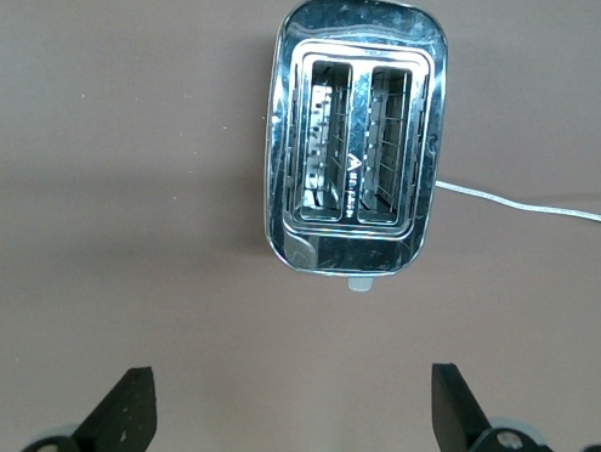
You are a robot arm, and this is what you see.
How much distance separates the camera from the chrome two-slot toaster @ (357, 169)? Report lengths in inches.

approx. 16.4 in

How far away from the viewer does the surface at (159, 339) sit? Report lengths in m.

approx. 0.648 m

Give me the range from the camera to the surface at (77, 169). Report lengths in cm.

approx. 58.7 cm

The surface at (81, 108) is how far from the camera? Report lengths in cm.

approx. 57.0 cm

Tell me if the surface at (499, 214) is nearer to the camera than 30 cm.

no

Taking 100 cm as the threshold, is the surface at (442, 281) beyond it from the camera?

no

